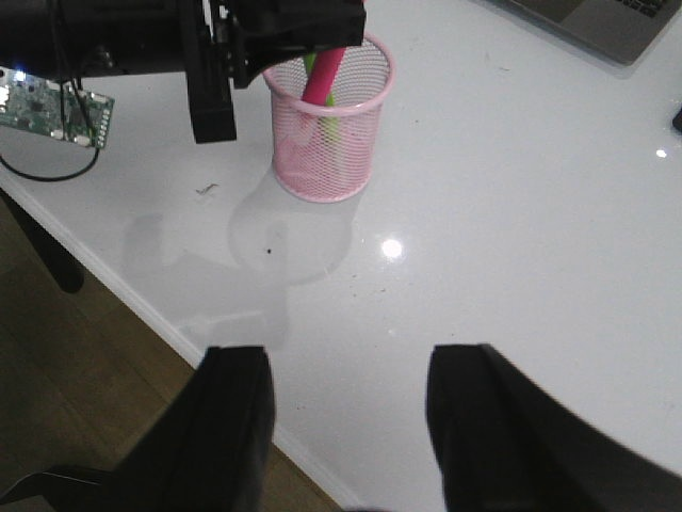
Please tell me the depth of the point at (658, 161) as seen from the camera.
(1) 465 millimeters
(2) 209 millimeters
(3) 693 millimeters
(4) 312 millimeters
(1) 465 millimeters
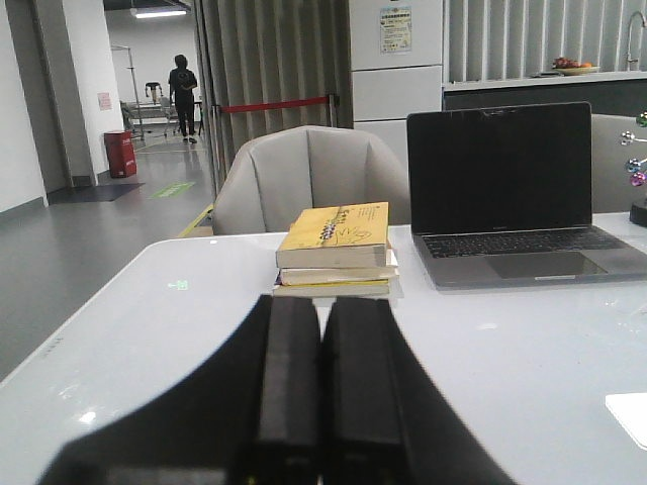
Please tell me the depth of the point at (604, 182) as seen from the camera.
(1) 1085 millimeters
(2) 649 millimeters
(1) 1085 millimeters
